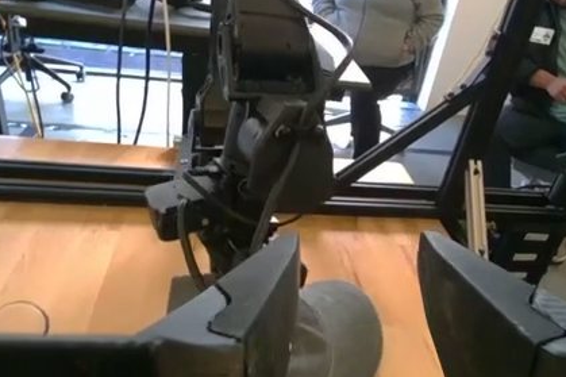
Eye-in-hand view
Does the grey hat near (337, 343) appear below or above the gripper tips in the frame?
below
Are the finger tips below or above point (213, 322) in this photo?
above
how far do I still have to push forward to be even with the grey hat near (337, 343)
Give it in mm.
233 mm
